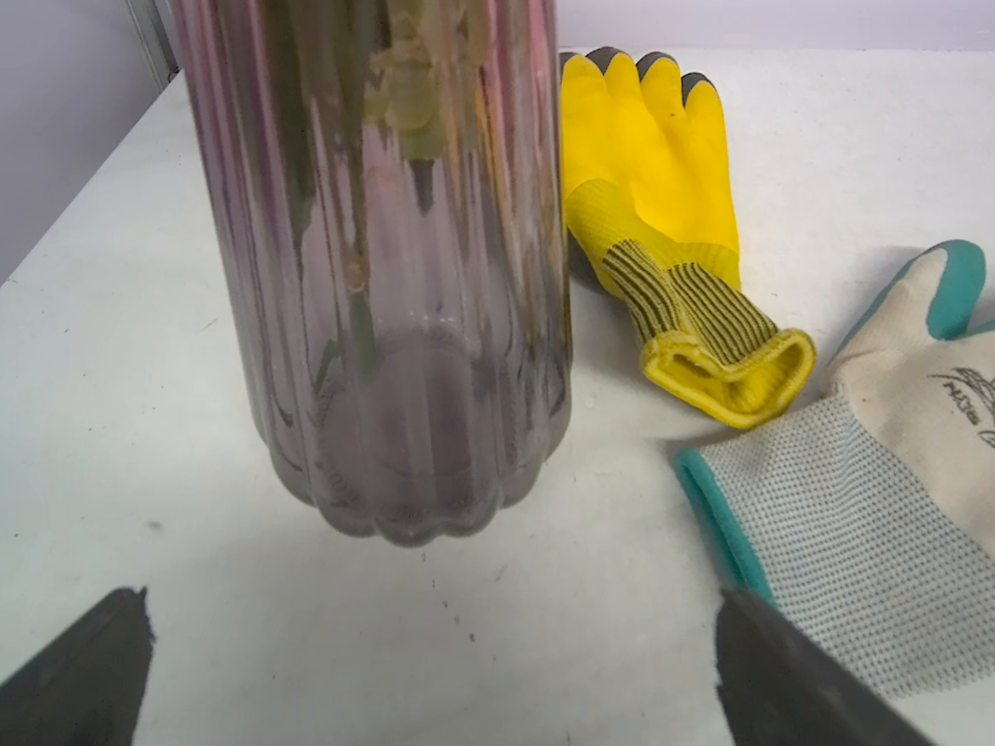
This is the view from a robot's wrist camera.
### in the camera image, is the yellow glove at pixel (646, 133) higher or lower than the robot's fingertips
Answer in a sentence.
The yellow glove at pixel (646, 133) is higher in the camera image.

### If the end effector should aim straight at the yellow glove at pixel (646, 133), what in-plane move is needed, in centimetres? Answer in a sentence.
That's 9.9 cm right and 3.1 cm up.

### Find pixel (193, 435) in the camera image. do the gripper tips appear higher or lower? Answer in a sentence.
In the camera image, the gripper tips appear lower than pixel (193, 435).

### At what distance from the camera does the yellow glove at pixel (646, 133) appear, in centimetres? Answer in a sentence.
The yellow glove at pixel (646, 133) sits about 27.2 cm away.

